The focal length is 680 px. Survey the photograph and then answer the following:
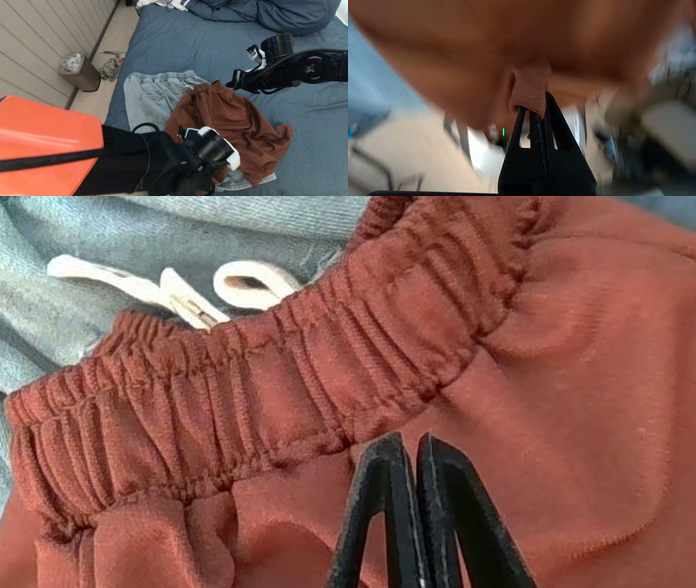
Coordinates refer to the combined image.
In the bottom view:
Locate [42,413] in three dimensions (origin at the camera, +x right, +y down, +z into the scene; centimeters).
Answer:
(-7.4, 0.6, 16.5)

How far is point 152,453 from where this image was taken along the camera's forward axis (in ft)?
0.526

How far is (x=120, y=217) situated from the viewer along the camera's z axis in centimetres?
23.1

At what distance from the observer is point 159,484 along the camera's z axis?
161 mm

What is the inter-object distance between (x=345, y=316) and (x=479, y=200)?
0.043m

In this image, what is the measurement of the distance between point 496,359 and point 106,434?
9.5cm

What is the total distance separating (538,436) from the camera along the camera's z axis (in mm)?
162

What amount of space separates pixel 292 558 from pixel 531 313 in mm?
83

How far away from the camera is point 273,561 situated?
6.40 inches

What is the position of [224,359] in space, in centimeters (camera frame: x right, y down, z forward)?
(-3.0, -0.8, 16.6)

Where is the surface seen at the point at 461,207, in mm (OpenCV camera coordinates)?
(27, -43, 164)

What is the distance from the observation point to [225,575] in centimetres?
15.8

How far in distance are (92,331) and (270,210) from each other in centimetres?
9.2

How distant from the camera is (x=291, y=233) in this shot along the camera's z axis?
0.219 m

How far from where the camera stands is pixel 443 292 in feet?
0.528

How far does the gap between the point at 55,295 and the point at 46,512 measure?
0.351ft

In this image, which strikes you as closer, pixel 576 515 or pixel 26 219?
pixel 576 515

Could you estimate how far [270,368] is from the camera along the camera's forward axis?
0.543ft
